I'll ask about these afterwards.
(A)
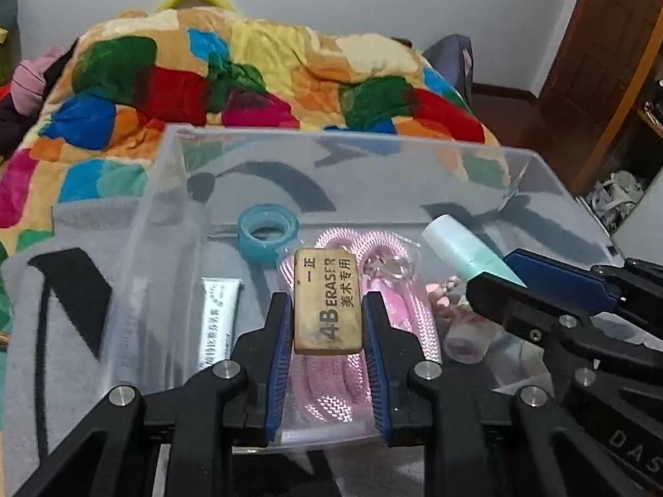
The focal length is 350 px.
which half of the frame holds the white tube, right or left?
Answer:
Left.
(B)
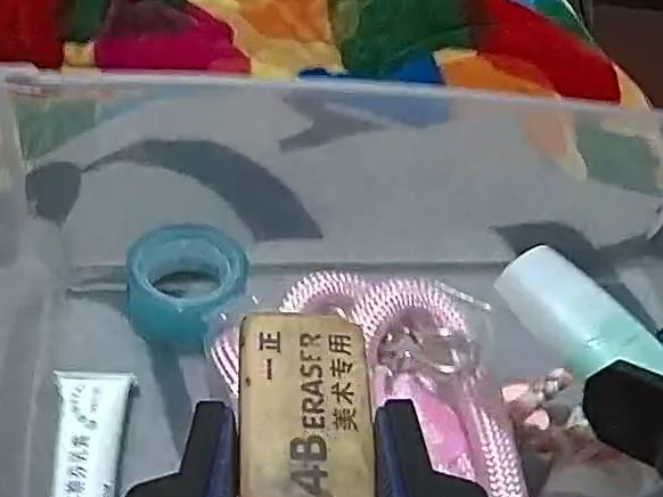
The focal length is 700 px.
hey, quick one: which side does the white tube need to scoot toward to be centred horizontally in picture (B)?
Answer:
Right.
